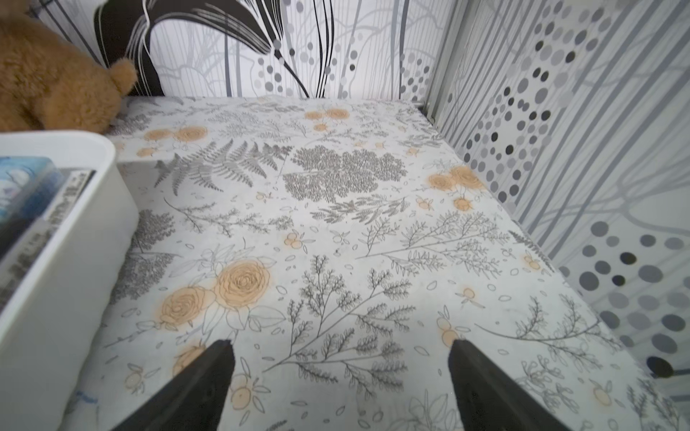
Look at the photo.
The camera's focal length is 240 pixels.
Query: Tell me the distance from the viewpoint to the white box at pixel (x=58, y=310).
Result: about 4.7in
Query: Could you work out how far sideways the hand needs to shift to line up with the white box?
Result: left 5.6in
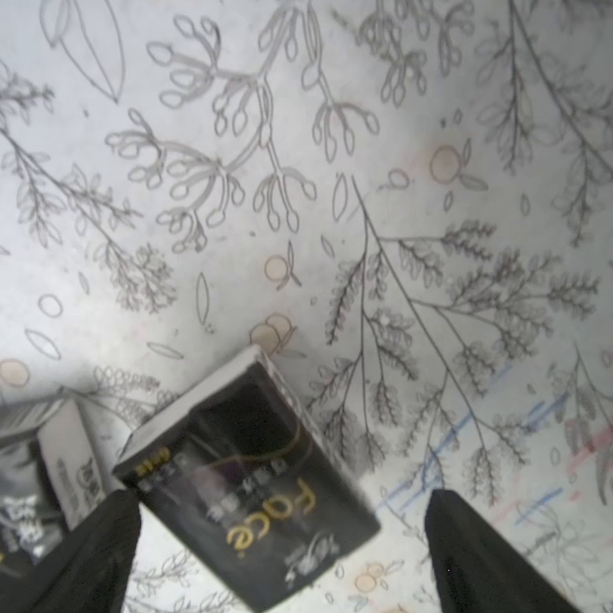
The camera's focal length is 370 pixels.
Query: Tell me the distance from the viewpoint to the black packet at pixel (x=228, y=468).
Result: about 3.7in
Query: Could you work out how far sideways the hand needs to shift to line up with the black packet at pixel (x=228, y=468)?
Result: left 0.6in
